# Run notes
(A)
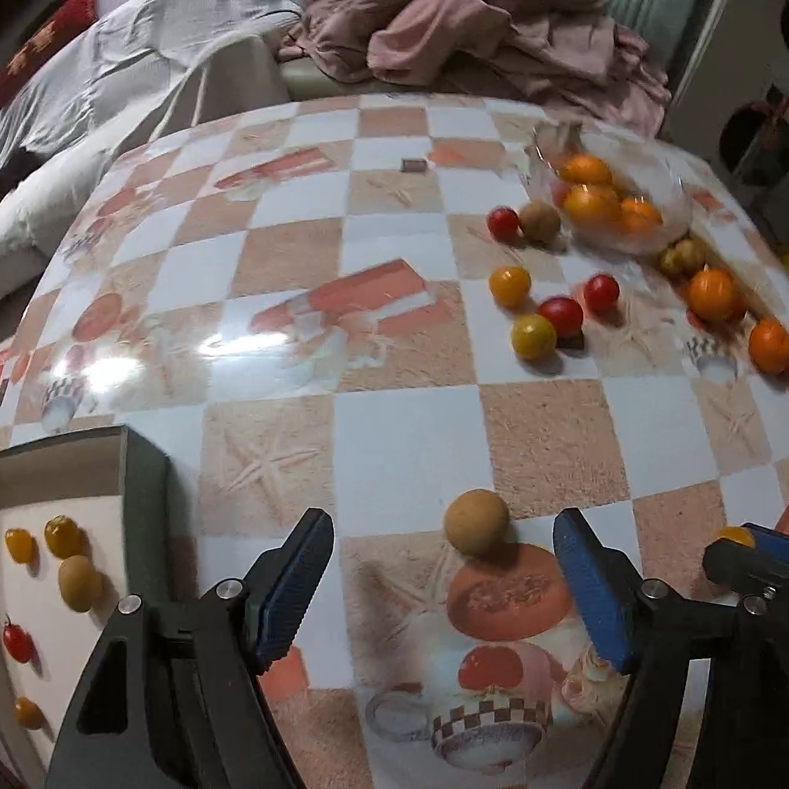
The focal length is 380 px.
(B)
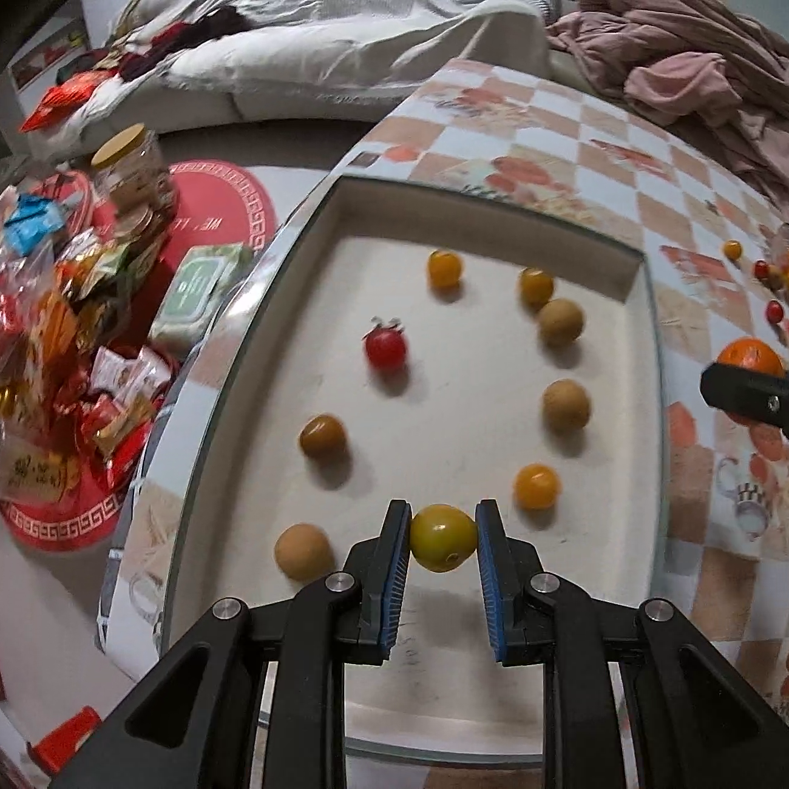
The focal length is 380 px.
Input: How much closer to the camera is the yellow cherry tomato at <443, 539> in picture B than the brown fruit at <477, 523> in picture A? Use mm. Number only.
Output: 24
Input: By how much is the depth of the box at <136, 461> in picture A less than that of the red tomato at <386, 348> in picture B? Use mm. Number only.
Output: 60
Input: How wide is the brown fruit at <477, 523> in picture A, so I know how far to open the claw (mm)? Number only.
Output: 25
